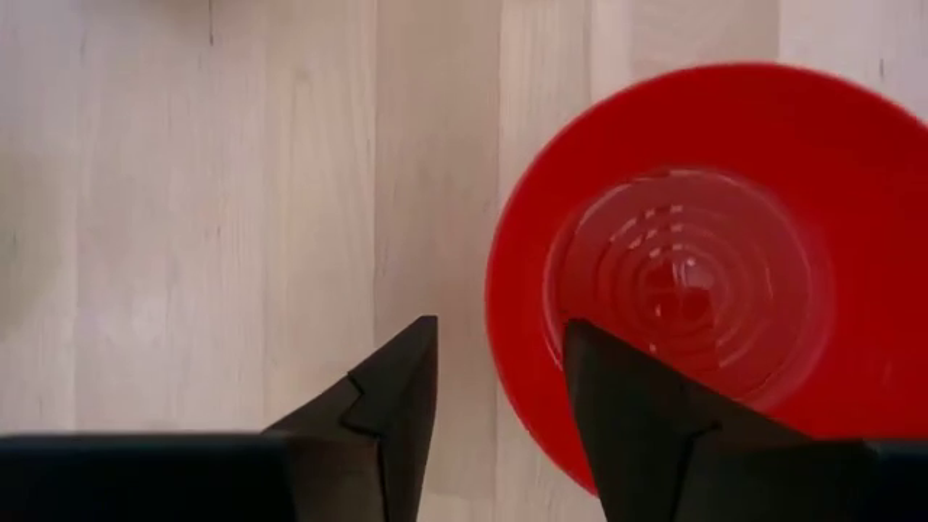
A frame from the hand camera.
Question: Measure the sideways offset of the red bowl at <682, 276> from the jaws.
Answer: Right 59 mm

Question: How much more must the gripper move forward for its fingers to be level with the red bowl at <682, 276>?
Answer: 42 mm

